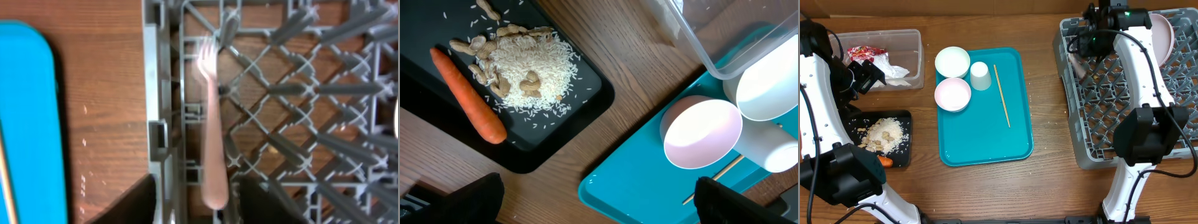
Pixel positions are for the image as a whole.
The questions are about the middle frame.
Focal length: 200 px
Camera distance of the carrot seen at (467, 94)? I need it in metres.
0.245 m

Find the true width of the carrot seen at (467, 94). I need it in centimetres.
2.4 cm

